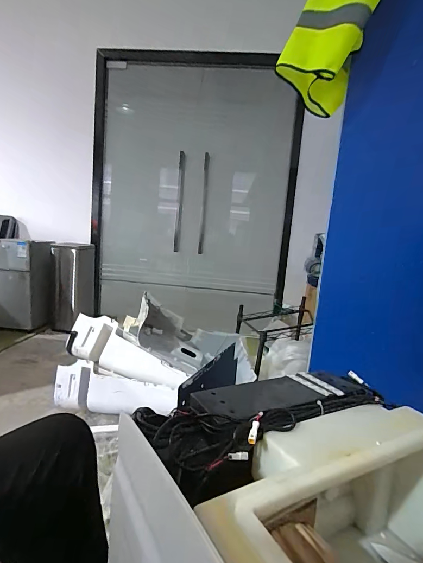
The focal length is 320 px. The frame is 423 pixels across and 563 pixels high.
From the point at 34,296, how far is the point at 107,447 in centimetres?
178.6

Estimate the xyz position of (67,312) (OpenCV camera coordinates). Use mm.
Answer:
(-1148, 263, 2427)

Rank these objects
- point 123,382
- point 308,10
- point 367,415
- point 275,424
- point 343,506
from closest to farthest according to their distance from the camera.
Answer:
point 275,424 → point 367,415 → point 343,506 → point 308,10 → point 123,382

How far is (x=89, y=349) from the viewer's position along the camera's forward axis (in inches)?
48.34

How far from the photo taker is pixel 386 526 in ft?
1.666

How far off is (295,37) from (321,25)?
0.078 metres

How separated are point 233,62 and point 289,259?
5.115 feet

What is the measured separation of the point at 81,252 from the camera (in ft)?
8.211

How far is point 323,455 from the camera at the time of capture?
0.341m

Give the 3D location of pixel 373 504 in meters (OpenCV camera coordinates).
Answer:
(0.257, 0.362, 0.510)

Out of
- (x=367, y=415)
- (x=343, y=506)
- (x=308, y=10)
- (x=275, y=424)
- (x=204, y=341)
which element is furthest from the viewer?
(x=204, y=341)

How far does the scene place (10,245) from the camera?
2.179 m

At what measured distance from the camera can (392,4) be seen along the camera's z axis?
2.601 ft

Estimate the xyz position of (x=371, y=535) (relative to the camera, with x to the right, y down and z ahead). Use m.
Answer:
(0.248, 0.403, 0.496)

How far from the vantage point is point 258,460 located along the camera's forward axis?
38.5 centimetres

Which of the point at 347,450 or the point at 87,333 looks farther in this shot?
the point at 87,333

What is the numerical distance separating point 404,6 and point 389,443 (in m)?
0.977

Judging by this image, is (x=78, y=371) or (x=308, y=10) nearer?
(x=308, y=10)

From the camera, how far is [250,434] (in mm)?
359

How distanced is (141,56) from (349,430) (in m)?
2.612

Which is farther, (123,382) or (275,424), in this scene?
(123,382)

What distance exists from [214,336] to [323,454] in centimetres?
114.7

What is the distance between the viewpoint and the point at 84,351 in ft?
4.022
